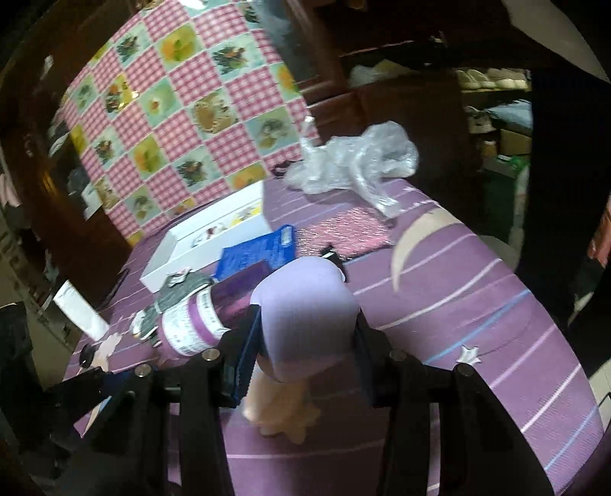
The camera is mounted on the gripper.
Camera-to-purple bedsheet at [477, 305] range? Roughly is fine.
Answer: Approximately 14 centimeters
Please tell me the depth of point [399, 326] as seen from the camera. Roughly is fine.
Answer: Approximately 16 centimeters
